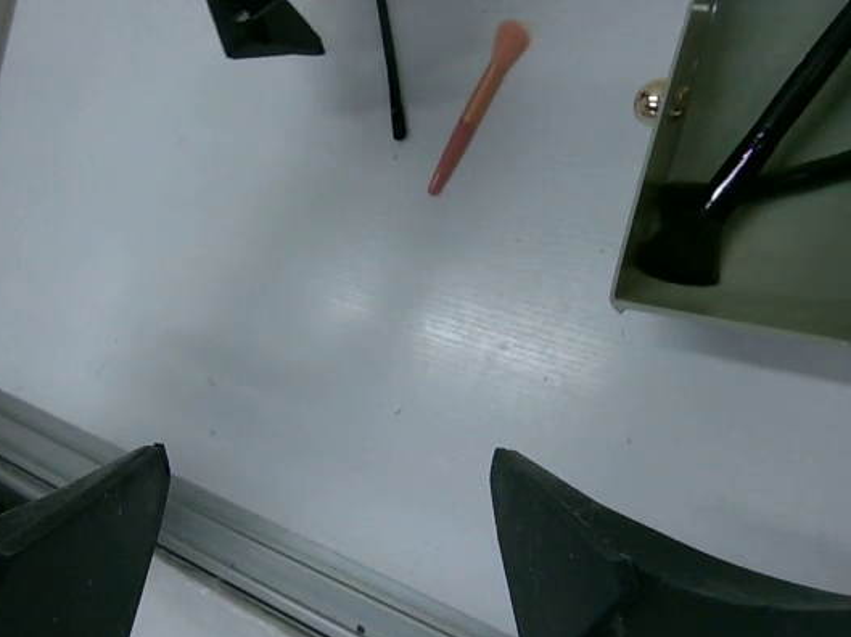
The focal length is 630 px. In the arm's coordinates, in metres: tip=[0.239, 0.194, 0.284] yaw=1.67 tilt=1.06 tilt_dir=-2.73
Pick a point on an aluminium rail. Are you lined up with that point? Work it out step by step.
Aluminium rail: pixel (303, 565)
Where the gripper would land if lowered vertically: (558, 454)
Error right in the image ~ -0.185 m
Error up in the image ~ -0.082 m
Image right, in the arm's axes = (cos(yaw), sin(yaw)) = (cos(1.67), sin(1.67)) = (-0.099, 0.995)
Image up, in the arm's axes = (-sin(yaw), cos(yaw)) = (-0.995, -0.099)
Move = error right * image right + error up * image up = -0.185 * (-0.099, 0.995) + (-0.082) * (-0.995, -0.099) = (0.100, -0.176) m
Target = tip + move = (0.239, 0.194) + (0.100, -0.176) = (0.339, 0.018) m
Distance to move = sqrt(0.100**2 + (-0.176)**2) = 0.202 m
Lined up (within 0.02 m)? 0.202 >= 0.02, so no
